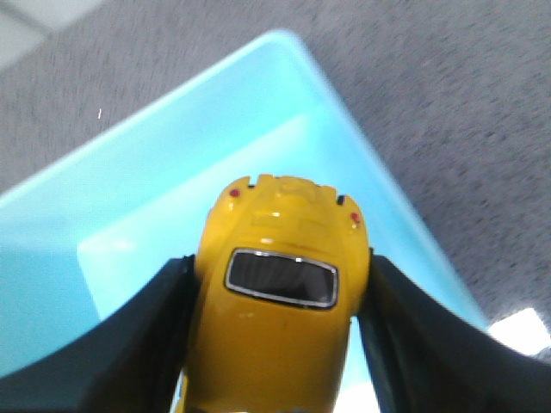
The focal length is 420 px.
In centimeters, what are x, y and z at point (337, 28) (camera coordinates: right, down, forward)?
(4.8, -12.3, 32.8)

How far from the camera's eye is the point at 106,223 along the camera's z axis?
0.330m

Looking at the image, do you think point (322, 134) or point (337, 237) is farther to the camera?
point (322, 134)

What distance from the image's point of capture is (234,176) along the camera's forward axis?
0.322m

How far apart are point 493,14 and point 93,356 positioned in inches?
13.06

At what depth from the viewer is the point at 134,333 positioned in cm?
8.0

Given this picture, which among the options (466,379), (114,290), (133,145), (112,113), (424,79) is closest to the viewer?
(466,379)

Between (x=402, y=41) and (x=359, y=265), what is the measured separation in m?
0.250

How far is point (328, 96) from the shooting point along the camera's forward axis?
21.2 cm

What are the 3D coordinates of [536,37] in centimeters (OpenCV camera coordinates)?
(17.9, -10.3, 29.2)

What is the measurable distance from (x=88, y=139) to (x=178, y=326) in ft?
0.985

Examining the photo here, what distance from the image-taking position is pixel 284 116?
0.310 metres

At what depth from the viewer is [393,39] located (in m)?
0.316

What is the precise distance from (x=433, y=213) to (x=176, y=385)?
22.7cm

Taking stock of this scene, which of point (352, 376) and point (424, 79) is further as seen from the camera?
point (424, 79)

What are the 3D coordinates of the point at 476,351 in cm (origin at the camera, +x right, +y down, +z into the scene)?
(3.4, 2.8, 7.3)

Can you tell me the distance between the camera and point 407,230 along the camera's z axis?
0.210m

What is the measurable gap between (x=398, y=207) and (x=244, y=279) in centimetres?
12.1

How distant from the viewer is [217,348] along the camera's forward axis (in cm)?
9.8

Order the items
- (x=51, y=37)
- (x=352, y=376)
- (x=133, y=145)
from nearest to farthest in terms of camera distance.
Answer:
(x=133, y=145)
(x=352, y=376)
(x=51, y=37)

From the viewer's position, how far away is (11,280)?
0.272 meters

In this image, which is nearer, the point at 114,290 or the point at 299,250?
the point at 299,250

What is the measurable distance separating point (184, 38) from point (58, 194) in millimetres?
172
